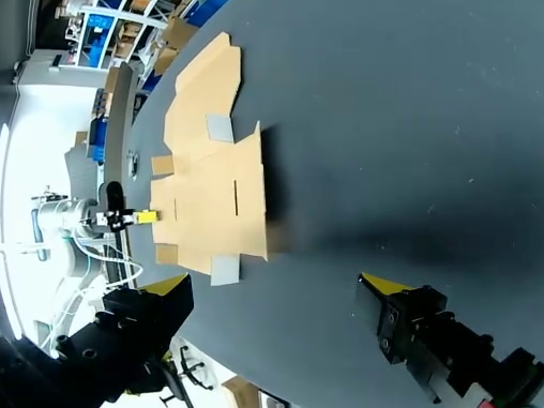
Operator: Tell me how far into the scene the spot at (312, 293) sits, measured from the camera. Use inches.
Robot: 8.1 inches
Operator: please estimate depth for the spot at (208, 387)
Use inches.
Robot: 80.6 inches
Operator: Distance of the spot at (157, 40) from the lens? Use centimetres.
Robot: 189.7 centimetres
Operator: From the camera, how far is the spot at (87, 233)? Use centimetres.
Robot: 41.0 centimetres
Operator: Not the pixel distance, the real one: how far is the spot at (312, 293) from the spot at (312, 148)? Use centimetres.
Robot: 14.0 centimetres
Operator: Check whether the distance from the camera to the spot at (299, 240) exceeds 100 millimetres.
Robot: yes
